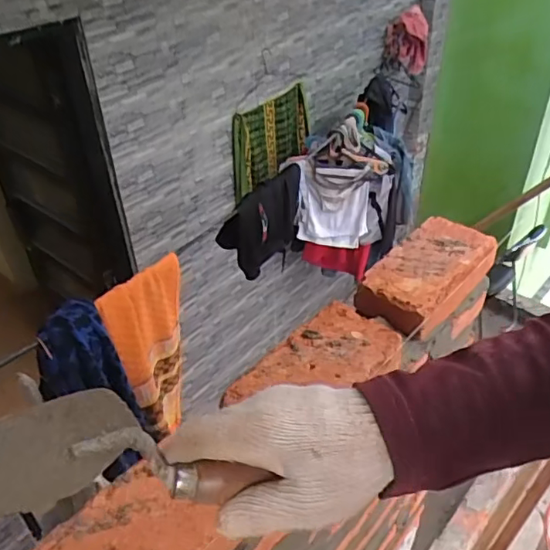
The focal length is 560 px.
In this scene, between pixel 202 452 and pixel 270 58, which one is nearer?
pixel 202 452

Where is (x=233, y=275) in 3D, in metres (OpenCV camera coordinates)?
(-0.195, 0.003, 2.662)

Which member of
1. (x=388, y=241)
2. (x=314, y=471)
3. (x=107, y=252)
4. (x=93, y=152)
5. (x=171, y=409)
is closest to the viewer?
(x=314, y=471)

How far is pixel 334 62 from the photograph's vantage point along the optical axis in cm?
258.4

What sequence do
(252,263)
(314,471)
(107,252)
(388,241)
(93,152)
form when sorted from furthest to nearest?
(388,241) → (107,252) → (93,152) → (252,263) → (314,471)

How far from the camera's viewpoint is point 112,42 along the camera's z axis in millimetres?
1739

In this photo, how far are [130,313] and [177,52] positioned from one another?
1.182m

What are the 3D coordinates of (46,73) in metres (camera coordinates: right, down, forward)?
(-0.685, -0.604, 1.715)

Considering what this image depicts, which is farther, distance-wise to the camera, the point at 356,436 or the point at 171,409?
the point at 171,409

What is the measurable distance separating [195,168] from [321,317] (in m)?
1.722

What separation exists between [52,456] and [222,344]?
260.1cm

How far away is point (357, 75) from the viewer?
108.72 inches

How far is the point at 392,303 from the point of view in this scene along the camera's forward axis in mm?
663

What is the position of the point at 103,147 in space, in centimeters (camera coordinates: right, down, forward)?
(-58.3, -43.3, 193.7)

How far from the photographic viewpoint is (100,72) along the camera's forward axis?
69.61 inches

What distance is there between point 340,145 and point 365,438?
1959 millimetres

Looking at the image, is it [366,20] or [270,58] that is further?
[366,20]

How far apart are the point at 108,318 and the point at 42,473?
732mm

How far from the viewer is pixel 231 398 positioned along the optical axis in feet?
1.837

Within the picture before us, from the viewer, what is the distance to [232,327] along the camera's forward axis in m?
2.929

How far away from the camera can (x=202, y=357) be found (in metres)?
2.815

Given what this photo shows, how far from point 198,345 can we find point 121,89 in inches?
52.53

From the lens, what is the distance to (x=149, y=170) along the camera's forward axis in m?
2.067
